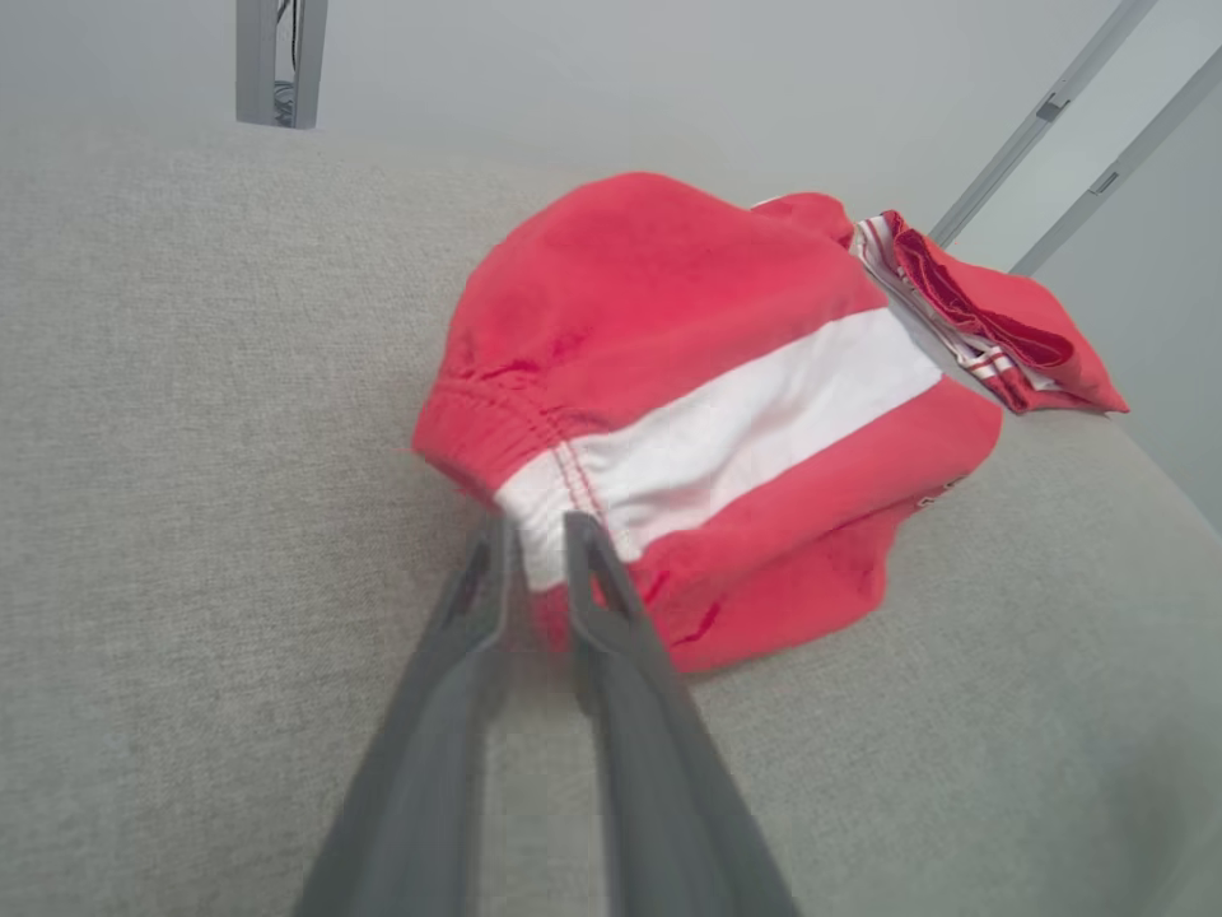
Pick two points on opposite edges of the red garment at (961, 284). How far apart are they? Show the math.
Physical size ≈ 20.0 cm
Opposite edges: (888, 211), (1087, 410)
Size in pixels = √((1087 − 888)² + (410 − 211)²) = 281 px
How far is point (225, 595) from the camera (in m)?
0.148
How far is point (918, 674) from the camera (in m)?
0.216
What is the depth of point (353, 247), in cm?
25.4
